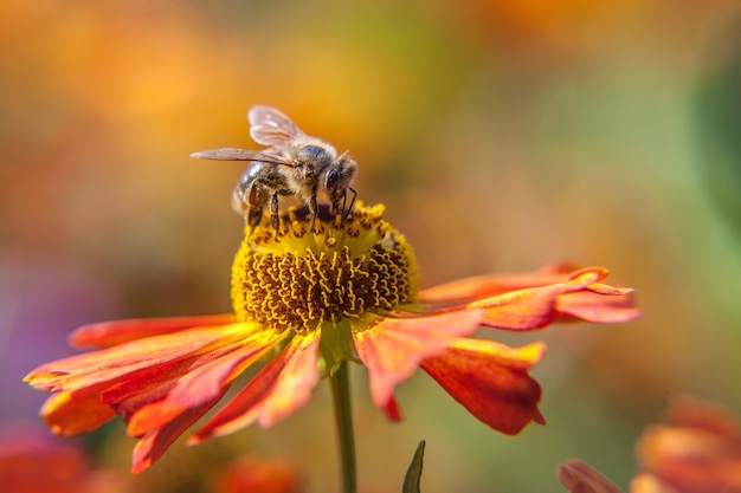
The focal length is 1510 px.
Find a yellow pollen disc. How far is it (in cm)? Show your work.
Pixel: (322, 270)
Opposite edges: (232, 281), (412, 258)
Apparent size = sqrt((412 - 232)^2 + (281 - 258)^2) = 181 px
True size ≈ 1.7 cm
Depth = focal length * true size / apparent size = 1510 * 1.7 / 181 = 14.2 cm
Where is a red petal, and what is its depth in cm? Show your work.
Pixel: (127, 357)
Opposite edges: (27, 381), (247, 331)
Apparent size = sqrt((247 - 27)^2 + (381 - 331)^2) = 226 px
True size ≈ 1.9 cm
Depth = focal length * true size / apparent size = 1510 * 1.9 / 226 = 12.7 cm
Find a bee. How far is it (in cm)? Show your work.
Pixel: (287, 169)
Opposite edges: (191, 154), (356, 193)
Apparent size = sqrt((356 - 191)^2 + (193 - 154)^2) = 170 px
True size ≈ 1.7 cm
Depth = focal length * true size / apparent size = 1510 * 1.7 / 170 = 15.1 cm
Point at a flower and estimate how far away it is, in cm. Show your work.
Pixel: (320, 332)
Opposite edges: (26, 380), (627, 290)
Apparent size = sqrt((627 - 26)^2 + (380 - 290)^2) = 608 px
True size ≈ 5.2 cm
Depth = focal length * true size / apparent size = 1510 * 5.2 / 608 = 12.9 cm
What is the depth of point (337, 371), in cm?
12.5
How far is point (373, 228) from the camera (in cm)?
14.2
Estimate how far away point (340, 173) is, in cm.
14.4
